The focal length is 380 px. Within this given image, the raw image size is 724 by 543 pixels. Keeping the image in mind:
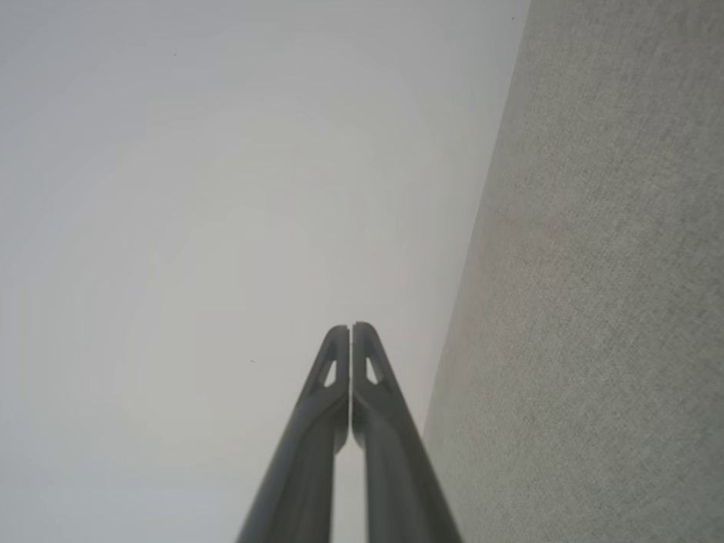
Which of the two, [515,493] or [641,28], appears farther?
[515,493]

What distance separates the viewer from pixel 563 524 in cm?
21.6

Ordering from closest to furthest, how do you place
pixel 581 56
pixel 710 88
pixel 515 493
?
pixel 710 88 → pixel 581 56 → pixel 515 493

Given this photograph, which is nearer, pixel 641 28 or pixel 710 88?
pixel 710 88

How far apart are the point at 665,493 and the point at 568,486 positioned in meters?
0.067

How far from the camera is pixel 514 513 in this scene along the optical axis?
0.900 feet

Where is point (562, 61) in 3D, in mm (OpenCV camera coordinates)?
(125, -130, 238)

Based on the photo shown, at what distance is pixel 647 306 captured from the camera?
0.540ft

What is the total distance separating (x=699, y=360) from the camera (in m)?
0.141

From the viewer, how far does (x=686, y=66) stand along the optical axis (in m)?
0.147

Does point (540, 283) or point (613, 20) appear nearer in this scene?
point (613, 20)

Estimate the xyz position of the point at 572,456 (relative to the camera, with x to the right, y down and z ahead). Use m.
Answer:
(0.114, 0.101, 0.210)

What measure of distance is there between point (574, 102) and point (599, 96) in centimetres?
2.5

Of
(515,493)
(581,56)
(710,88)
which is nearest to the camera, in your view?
(710,88)

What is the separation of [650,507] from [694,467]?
0.032 m

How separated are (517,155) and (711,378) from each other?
0.207m

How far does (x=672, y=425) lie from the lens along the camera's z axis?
0.151 meters

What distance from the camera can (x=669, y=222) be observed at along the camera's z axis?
0.154 m

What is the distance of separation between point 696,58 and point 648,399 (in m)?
0.136

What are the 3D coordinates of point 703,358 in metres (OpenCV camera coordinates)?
(0.124, 0.031, 0.140)

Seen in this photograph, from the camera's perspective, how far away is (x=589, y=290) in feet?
0.661

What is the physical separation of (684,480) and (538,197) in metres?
0.172

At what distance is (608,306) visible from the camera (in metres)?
0.187
